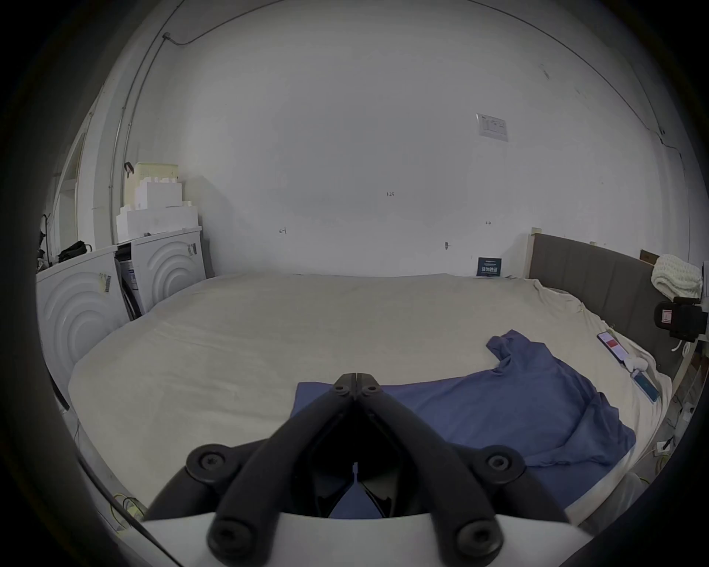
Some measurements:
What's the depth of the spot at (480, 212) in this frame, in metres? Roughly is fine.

About 1.06 m.

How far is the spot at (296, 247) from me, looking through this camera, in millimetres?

About 1238 mm.

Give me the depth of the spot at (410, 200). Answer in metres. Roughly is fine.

About 1.09 m.

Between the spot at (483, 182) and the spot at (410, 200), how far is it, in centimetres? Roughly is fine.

About 48 cm.

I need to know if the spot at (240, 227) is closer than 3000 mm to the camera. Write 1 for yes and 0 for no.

1

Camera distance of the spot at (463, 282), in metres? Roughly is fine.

About 1.02 m.

